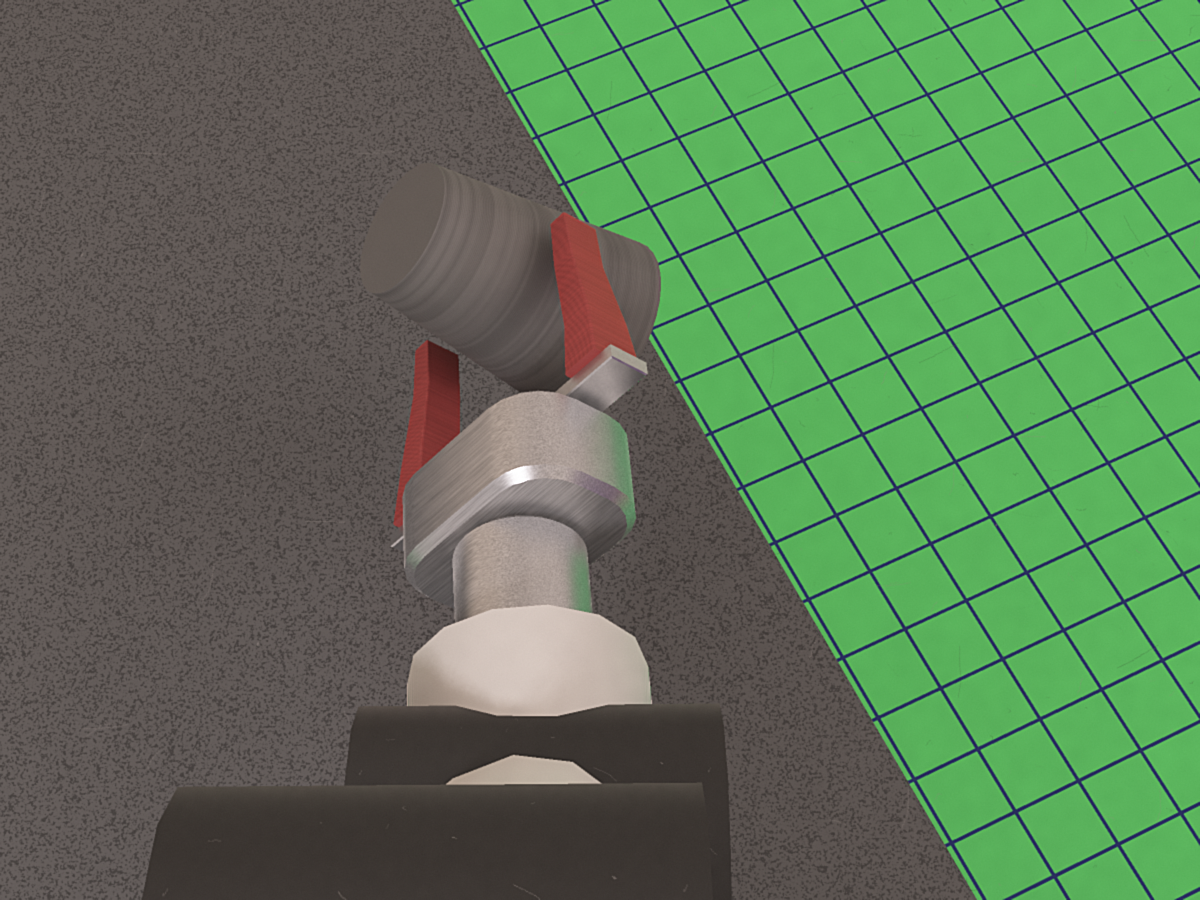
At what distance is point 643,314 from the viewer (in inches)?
31.70

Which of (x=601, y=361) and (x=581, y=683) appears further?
(x=601, y=361)

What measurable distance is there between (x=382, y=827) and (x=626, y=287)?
0.398 meters

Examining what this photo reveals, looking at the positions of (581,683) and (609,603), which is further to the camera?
(609,603)

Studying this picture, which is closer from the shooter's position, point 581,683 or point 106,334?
point 581,683

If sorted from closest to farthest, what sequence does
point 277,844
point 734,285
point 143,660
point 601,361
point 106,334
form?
1. point 277,844
2. point 601,361
3. point 143,660
4. point 106,334
5. point 734,285

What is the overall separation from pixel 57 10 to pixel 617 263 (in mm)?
365

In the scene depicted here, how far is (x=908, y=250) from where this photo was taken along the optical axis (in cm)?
174.5

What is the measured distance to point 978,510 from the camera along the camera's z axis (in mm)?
1637

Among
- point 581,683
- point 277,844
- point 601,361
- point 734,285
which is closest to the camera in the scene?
point 277,844

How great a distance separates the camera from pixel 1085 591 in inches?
63.22

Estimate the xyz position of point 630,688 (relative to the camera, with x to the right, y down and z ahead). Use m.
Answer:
(0.009, 0.072, 0.673)

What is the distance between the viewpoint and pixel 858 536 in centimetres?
162.7

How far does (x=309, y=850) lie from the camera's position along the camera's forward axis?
0.426 meters

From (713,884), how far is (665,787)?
167 millimetres

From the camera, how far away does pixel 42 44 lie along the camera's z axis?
1.019 m

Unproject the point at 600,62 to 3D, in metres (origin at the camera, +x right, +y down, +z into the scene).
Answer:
(0.000, -0.318, 1.833)

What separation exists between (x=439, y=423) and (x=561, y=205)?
0.201m

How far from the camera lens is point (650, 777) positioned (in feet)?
2.036

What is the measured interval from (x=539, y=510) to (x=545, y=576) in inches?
1.05

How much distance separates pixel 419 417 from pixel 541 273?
70 mm

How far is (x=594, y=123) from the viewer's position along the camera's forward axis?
180.4 cm

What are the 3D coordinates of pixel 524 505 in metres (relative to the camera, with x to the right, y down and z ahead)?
(-0.024, 0.018, 0.715)
